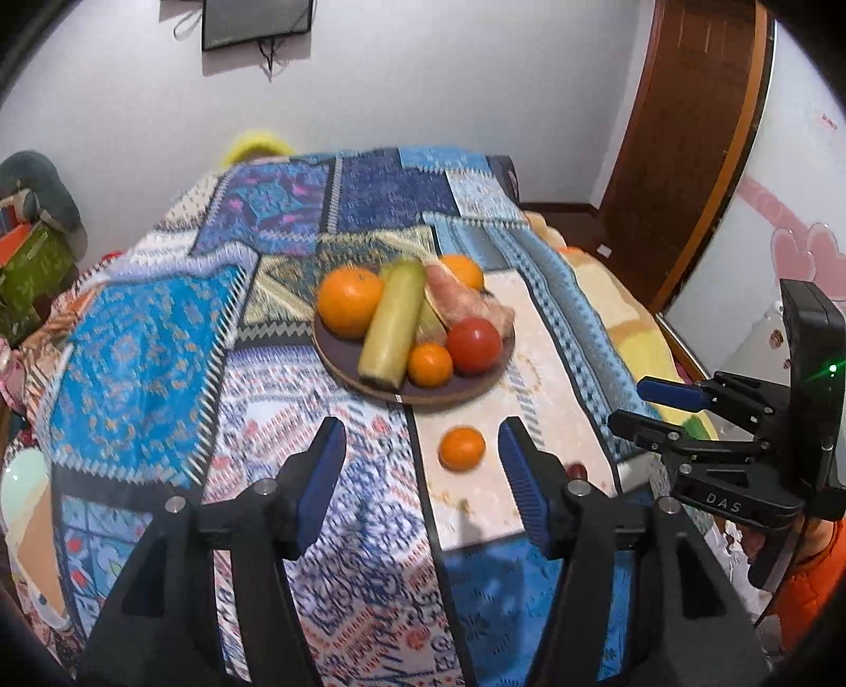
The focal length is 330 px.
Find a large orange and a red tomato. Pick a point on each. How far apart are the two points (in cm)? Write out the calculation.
Large orange: at (350, 291), depth: about 27.0 cm
Red tomato: at (474, 344), depth: about 26.0 cm
Difference across the image: about 11.2 cm
Depth difference = 27.0 - 26.0 = 1.0 cm
Straight-line distance = sqrt(difference across the image^2 + depth difference^2) = sqrt(11.2^2 + 1.0^2) = 11.2 cm
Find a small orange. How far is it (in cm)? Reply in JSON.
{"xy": [462, 444], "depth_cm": 22.1}
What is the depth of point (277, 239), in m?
0.399
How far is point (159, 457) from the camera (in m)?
0.178
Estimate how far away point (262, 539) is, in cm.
5.6
